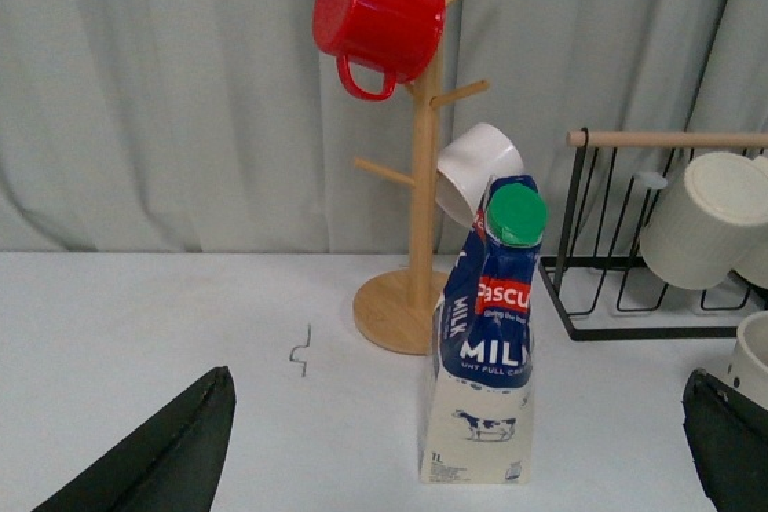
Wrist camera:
Q: lateral offset of the milk from the end effector's fingertips. 42 millimetres right
how far is the milk in front of gripper along the direction its pointing 167 millimetres
